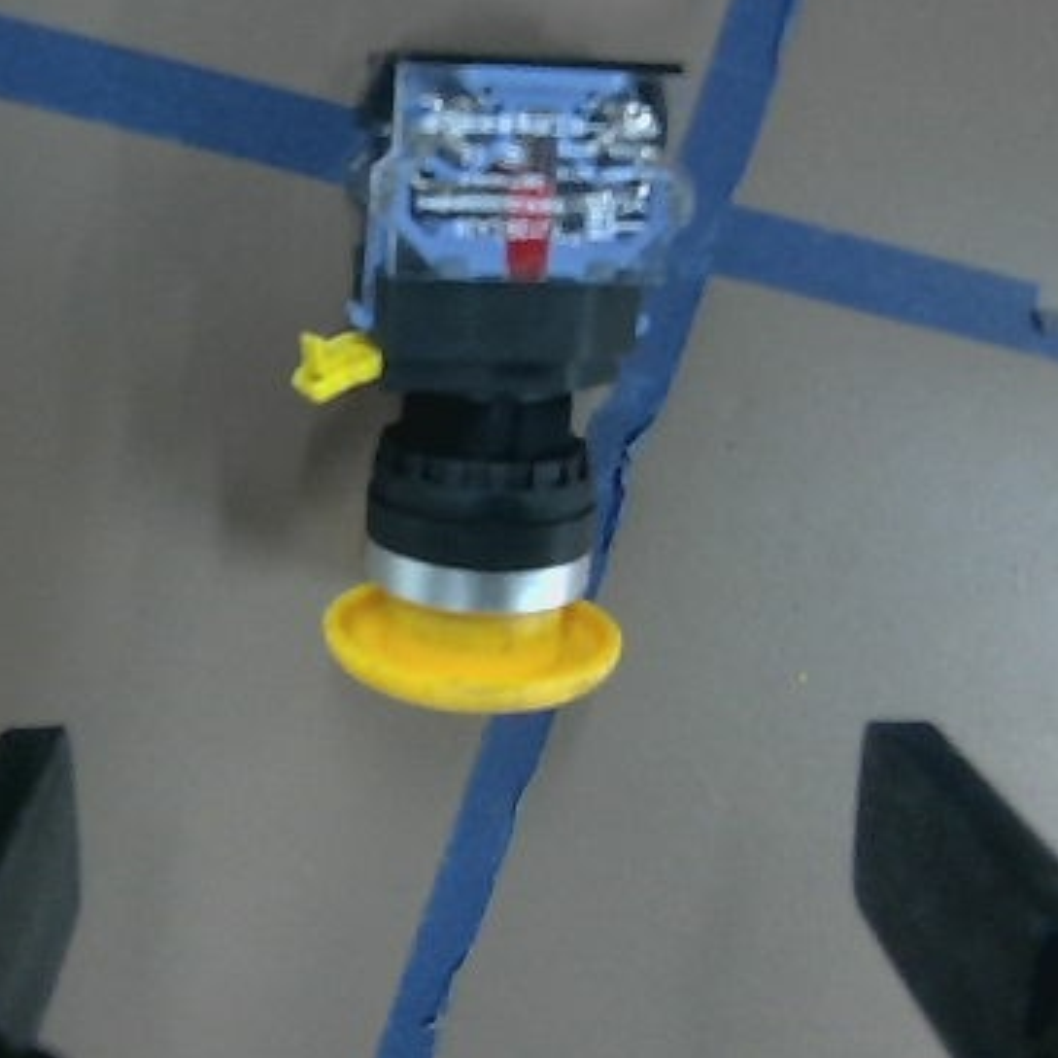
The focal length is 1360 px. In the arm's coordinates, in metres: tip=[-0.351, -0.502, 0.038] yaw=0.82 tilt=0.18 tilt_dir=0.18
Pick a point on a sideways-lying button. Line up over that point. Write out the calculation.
Sideways-lying button: pixel (502, 426)
Going straight down, the gripper lands at: (443, 710)
Offset right in the image: about 0.009 m
Offset up in the image: about 0.036 m
Image right, in the arm's axes = (cos(yaw), sin(yaw)) = (cos(0.82), sin(0.82)) = (0.682, 0.731)
Image up, in the arm's axes = (-sin(yaw), cos(yaw)) = (-0.731, 0.682)
Move = offset right * image right + offset up * image up = 0.009 * (0.682, 0.731) + 0.036 * (-0.731, 0.682) = (-0.020, 0.031) m
New position = tip + move = (-0.351, -0.502) + (-0.020, 0.031) = (-0.371, -0.471) m
Length of the move = sqrt((-0.020)^2 + 0.031^2) = 0.037 m
Lined up before the move (within 0.02 m)? 0.037 >= 0.02, so no
